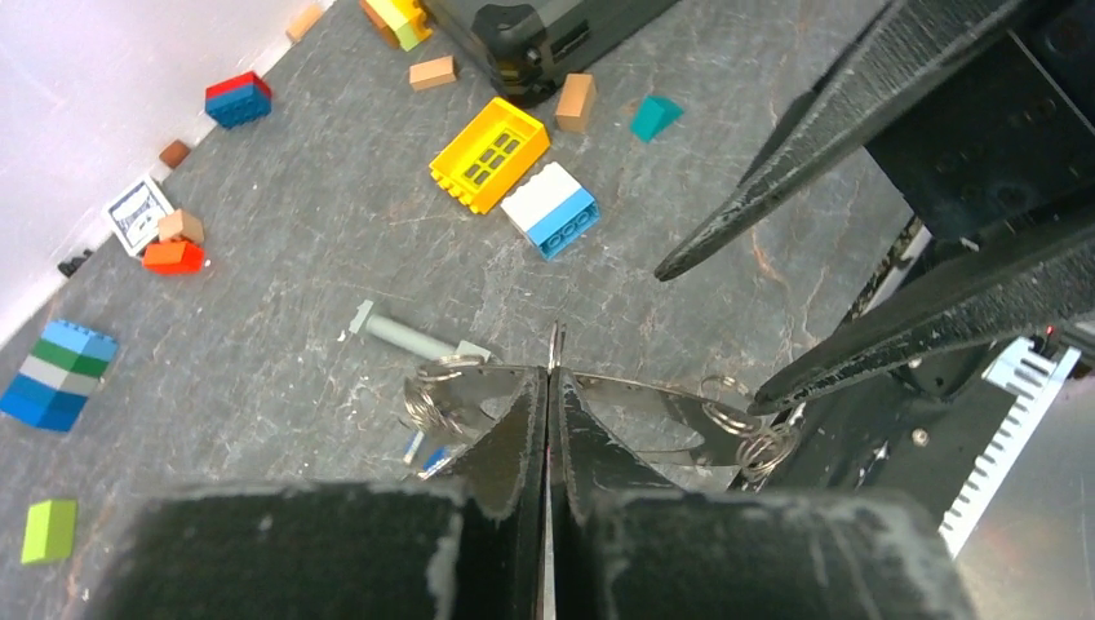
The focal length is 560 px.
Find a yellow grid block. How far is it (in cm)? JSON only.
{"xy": [500, 145], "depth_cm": 54.0}
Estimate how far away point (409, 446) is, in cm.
46.9
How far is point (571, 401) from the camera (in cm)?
11.8
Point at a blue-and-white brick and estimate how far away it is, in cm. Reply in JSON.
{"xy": [553, 212], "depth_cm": 48.2}
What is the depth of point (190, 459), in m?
0.514
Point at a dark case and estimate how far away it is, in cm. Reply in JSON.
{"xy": [533, 39], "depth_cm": 48.7}
